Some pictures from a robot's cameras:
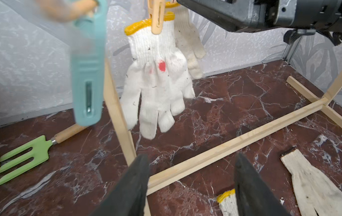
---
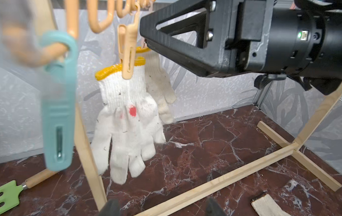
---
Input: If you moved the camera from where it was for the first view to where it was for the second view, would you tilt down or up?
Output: up
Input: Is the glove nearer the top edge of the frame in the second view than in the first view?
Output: no
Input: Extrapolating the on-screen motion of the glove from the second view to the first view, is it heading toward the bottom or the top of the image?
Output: the top
